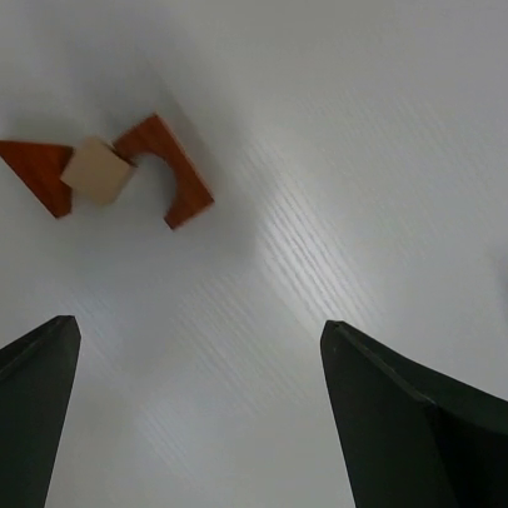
Question: If the gripper is at the image centre, which way, right or left, must it move in the image to reach the reddish-brown arch block at (149,138)?
Answer: left

Question: If this photo were printed on thin paper and viewed from the front, which side would the reddish-brown arch block at (149,138) be on, left or right?
Answer: left

